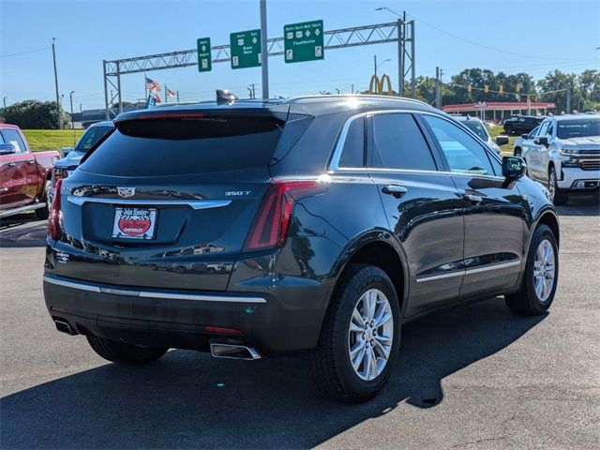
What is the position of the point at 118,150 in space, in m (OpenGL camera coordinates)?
(-1.13, 0.47, -4.35)

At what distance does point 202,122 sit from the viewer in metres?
4.17

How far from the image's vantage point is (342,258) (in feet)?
13.0

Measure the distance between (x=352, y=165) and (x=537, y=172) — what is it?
14187mm

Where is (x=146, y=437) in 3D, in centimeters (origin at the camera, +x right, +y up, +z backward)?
(-84, -116, -379)

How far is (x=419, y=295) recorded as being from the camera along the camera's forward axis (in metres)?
4.78

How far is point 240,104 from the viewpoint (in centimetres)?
425

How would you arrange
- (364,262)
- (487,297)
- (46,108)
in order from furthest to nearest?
1. (46,108)
2. (487,297)
3. (364,262)

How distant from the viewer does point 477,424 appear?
3.91 meters

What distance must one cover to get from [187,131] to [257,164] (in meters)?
0.59

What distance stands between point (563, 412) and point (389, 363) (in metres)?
1.06

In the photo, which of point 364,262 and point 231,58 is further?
point 231,58

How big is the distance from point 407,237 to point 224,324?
149 centimetres

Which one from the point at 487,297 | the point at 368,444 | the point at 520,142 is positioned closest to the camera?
the point at 368,444

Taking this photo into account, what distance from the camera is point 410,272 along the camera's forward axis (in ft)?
15.2

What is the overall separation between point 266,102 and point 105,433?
2.12 meters

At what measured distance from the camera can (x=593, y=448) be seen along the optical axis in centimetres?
360

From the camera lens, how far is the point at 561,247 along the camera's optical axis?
1012 cm

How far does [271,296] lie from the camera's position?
3.66 metres

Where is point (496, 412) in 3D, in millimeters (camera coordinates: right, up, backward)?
(1147, -1098, -4062)

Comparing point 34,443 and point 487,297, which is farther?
point 487,297

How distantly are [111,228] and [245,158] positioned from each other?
88 cm

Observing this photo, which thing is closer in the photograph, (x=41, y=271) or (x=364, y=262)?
(x=364, y=262)
